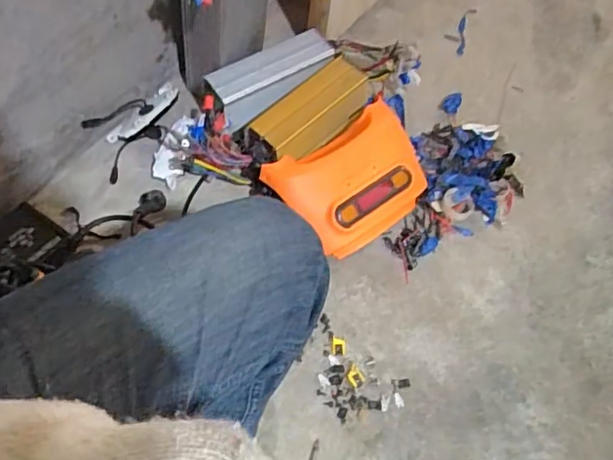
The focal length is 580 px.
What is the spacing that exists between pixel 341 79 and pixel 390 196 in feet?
0.751

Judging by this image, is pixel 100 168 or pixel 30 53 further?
pixel 100 168

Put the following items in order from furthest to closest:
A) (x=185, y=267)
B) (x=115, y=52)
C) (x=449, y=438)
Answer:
(x=115, y=52) > (x=449, y=438) > (x=185, y=267)

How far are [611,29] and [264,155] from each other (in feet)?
2.874

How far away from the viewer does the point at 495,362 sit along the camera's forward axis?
0.871 meters

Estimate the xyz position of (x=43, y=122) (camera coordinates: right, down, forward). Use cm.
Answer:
(-40.9, -16.8, 89.6)

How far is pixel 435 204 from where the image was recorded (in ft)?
3.265

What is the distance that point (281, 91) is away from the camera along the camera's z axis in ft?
3.273

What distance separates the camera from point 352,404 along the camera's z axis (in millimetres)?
816

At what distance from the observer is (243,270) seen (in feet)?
1.309

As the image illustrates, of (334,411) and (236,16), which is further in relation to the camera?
(236,16)

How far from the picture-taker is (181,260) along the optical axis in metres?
0.390

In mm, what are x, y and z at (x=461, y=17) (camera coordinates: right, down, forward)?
(344, -472, 1278)

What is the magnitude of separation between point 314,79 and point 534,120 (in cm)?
46.7

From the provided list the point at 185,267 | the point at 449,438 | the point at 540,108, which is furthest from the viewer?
the point at 540,108

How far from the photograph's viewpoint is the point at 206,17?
3.335 ft

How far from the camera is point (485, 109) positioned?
1.140 meters

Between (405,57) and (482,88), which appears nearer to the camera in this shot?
(405,57)

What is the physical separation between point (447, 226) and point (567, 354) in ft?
0.892

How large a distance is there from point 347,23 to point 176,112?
423 millimetres

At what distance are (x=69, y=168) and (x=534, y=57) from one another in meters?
0.969

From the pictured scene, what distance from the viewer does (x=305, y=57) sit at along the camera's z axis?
3.351 ft

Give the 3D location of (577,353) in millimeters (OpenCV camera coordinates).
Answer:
(418, 190, 888)
